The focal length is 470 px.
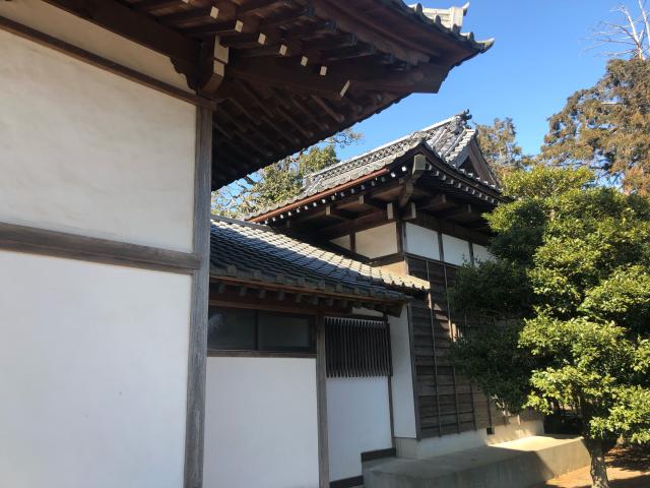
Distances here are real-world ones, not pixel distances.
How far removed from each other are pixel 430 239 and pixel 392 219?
1.11 meters

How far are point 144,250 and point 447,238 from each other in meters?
7.51

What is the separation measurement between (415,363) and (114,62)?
21.6 ft

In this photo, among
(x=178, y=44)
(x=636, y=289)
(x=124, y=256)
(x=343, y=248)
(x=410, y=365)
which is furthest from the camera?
(x=343, y=248)

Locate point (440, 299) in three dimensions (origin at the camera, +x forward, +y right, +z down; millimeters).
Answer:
(9133, 2219, 1065)

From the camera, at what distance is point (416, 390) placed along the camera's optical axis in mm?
8109

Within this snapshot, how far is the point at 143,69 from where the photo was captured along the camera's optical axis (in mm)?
3883

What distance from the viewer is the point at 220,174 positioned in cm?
632

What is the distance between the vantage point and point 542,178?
6727 mm

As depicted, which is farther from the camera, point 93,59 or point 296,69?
point 296,69

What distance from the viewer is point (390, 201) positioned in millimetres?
8758

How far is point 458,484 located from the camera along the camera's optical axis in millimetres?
6973

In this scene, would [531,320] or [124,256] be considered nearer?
[124,256]

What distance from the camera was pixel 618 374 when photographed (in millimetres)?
5082

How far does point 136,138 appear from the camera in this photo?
147 inches

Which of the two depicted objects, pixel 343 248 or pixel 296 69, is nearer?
pixel 296 69

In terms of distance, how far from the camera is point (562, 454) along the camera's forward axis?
9.61 m

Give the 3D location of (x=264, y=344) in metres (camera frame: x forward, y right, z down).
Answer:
(5.81, -0.74, 1.23)

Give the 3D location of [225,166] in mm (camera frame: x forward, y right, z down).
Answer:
(6102, -1273, -999)

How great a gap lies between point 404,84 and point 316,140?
4.27 ft

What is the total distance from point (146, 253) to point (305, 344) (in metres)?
3.21

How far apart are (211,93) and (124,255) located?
1.69 m

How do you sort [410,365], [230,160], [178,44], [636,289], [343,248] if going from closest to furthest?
[178,44] → [636,289] → [230,160] → [410,365] → [343,248]
